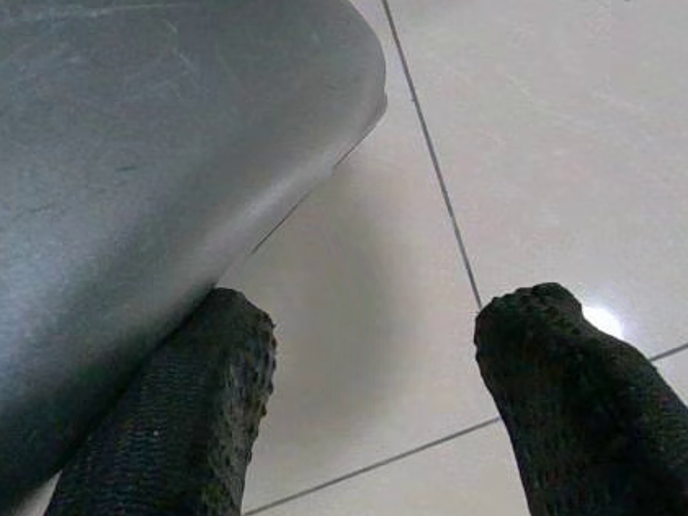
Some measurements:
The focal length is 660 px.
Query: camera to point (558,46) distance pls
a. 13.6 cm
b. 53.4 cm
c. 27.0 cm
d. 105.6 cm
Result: b
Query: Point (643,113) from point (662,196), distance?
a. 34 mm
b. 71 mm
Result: b
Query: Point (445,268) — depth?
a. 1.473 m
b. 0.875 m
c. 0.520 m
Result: c
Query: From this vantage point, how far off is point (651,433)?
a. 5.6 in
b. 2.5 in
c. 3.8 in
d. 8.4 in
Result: b
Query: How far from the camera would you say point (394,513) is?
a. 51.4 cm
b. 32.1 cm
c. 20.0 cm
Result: a
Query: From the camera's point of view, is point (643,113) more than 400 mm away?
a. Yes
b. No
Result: a
